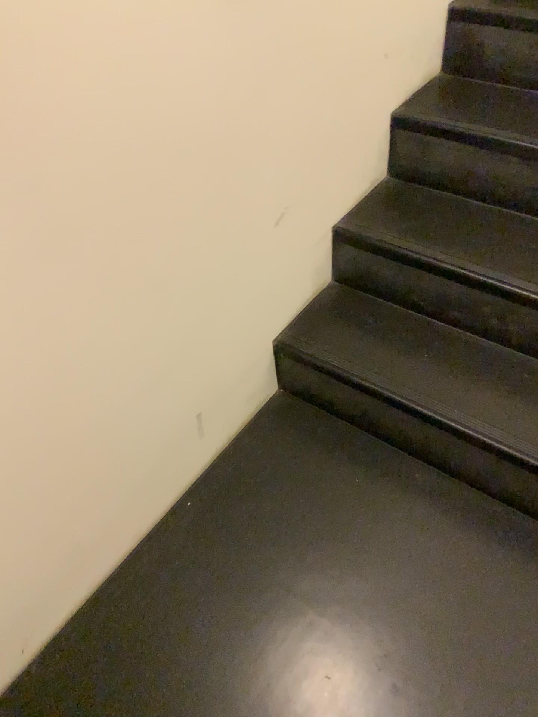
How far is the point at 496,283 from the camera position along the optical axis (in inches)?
50.3

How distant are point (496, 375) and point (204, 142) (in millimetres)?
791

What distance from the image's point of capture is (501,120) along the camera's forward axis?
145 centimetres

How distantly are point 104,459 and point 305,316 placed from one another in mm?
628

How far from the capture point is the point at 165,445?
1235 mm

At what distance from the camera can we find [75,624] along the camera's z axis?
118 cm

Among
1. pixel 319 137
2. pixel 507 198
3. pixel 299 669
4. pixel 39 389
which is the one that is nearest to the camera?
pixel 39 389

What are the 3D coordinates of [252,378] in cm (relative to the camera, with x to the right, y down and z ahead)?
(-4, 7, 145)

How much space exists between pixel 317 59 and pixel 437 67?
60cm

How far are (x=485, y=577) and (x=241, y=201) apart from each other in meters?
0.88

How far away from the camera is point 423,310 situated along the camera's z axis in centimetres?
145

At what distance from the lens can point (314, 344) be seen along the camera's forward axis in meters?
1.42

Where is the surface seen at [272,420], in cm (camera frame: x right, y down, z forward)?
(1, 17, 150)

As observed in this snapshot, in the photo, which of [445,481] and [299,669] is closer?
[299,669]

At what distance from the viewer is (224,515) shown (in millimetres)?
1326

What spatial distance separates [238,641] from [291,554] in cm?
20

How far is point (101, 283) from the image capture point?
0.91m

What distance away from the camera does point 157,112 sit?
0.86m

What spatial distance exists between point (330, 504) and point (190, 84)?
35.2 inches

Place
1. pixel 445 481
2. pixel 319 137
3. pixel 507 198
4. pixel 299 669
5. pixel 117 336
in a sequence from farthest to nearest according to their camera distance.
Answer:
pixel 507 198
pixel 445 481
pixel 319 137
pixel 299 669
pixel 117 336

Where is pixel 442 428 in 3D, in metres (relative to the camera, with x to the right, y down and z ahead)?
(0.37, 0.17, 1.26)

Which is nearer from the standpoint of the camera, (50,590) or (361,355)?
(50,590)

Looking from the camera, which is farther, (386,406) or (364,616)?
(386,406)
